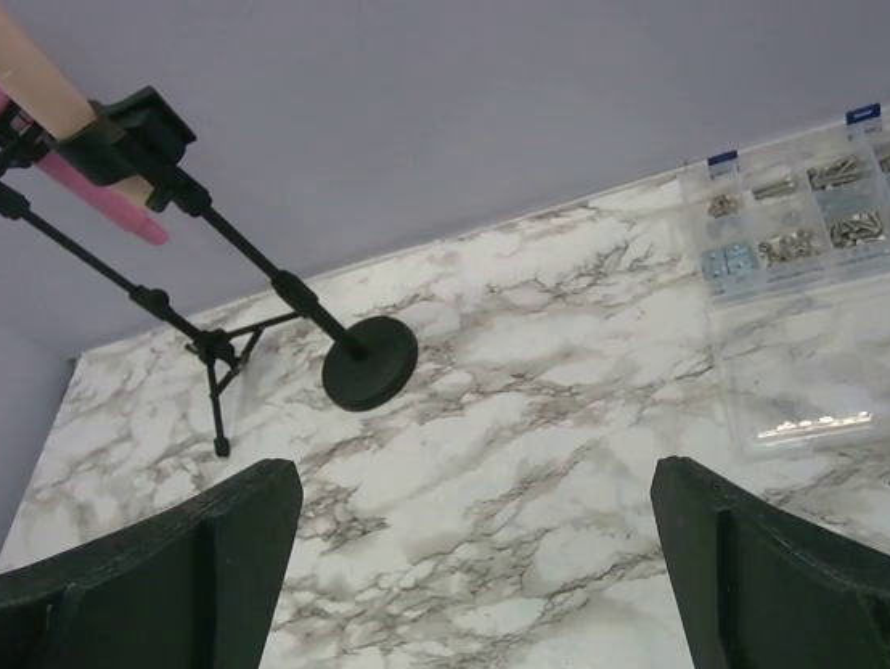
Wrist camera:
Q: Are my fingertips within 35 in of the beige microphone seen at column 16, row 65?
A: Yes
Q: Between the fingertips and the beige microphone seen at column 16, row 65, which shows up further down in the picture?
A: The fingertips
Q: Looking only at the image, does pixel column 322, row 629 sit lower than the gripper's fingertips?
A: Yes
